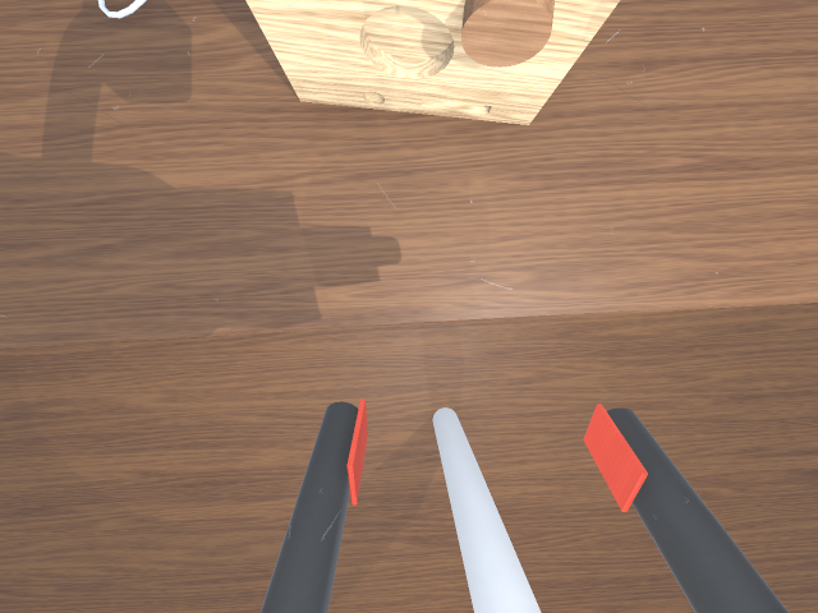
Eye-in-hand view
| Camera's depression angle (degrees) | 88 degrees |
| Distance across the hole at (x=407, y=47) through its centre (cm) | 5 cm |
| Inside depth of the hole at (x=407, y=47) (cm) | 1 cm |
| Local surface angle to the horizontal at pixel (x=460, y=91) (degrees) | 90 degrees |
